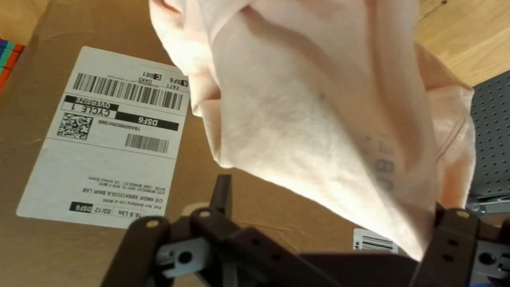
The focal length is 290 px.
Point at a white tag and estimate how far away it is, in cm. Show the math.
Pixel: (100, 180)
Edges: (88, 223), (126, 55)
Apparent size = √((126 - 88)² + (223 - 55)²) = 172 px
True size ≈ 15.0 cm
Depth = focal length · true size / apparent size = 290 · 15.0 / 172 = 25.3 cm
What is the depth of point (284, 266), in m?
0.080
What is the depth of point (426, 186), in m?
0.117
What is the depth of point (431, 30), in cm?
31.2
